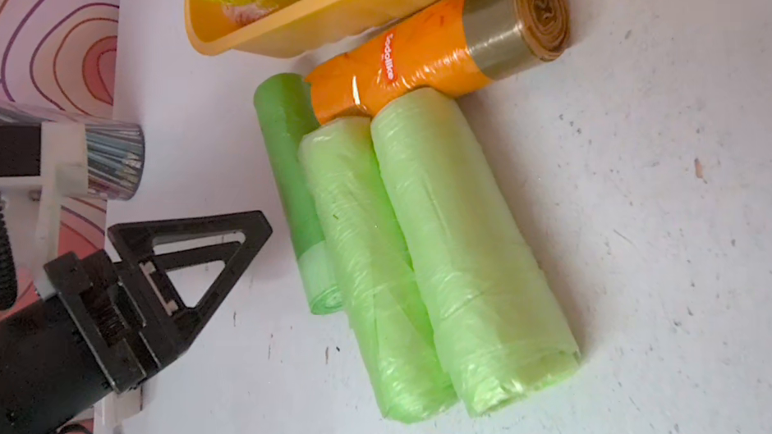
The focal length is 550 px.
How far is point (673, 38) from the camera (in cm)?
22.7
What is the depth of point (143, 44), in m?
0.65
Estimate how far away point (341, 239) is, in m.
0.28
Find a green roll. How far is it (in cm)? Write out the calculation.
Location: (504, 339)
Opposite edges: (386, 107), (529, 393)
Apparent size = sqrt((529 - 386)**2 + (393 - 107)**2) = 320 px
Real size ~ 13.7 cm
Distance = focal length * real size / apparent size = 550 * 13.7 / 320 = 23.5 cm
